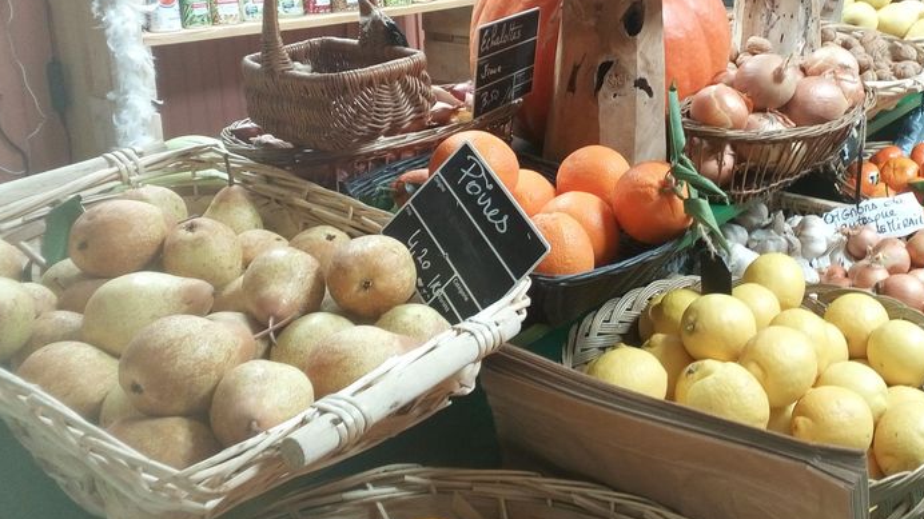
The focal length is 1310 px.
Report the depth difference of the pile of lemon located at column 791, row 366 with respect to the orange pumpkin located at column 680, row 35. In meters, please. Depth difference is -0.4 metres.
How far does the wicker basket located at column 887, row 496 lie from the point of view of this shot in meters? 1.2 metres or so.
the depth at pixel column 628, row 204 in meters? Estimated at 1.4 metres.
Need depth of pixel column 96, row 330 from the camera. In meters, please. Roughly 1.1 metres.
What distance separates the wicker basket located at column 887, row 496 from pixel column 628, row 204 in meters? approx 0.4 metres
